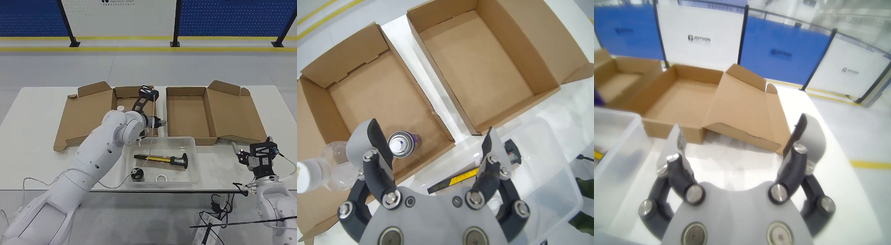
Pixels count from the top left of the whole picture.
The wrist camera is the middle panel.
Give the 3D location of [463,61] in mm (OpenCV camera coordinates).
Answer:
(69, -167, 290)

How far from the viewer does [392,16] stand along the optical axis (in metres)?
1.185

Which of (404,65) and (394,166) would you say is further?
(394,166)

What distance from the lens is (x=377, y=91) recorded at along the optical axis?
28.0cm

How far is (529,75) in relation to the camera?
0.881ft

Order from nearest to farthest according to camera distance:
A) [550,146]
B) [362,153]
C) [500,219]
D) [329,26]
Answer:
[500,219], [362,153], [550,146], [329,26]

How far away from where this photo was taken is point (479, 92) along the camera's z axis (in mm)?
283

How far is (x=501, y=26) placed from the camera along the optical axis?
266mm

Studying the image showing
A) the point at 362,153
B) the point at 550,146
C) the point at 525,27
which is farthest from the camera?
the point at 550,146

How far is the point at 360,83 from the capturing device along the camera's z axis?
0.281 meters

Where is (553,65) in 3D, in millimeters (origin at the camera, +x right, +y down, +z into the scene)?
(258, -130, 225)

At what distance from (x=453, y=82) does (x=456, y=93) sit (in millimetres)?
31

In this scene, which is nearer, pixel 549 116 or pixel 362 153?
pixel 362 153

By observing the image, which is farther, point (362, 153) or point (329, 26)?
point (329, 26)

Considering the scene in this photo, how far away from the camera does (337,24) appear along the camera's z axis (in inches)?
46.65

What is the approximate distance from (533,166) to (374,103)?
1.425 feet

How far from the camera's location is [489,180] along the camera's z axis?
0.073m

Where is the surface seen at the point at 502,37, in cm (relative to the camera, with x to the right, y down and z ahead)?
(17.3, -23.1, 28.1)

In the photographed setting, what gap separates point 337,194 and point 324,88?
0.262 m

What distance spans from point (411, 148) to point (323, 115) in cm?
22.9

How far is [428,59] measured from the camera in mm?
267

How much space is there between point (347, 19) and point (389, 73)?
1.745 metres

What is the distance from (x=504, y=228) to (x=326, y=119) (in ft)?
1.128
